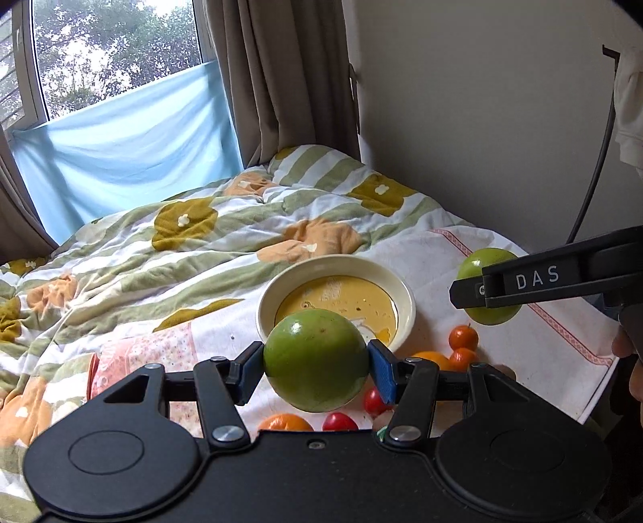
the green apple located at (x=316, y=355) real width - 1.8 inches.
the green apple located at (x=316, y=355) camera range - 4.8 inches.
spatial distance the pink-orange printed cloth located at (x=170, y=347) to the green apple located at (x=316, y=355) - 13.4 inches.
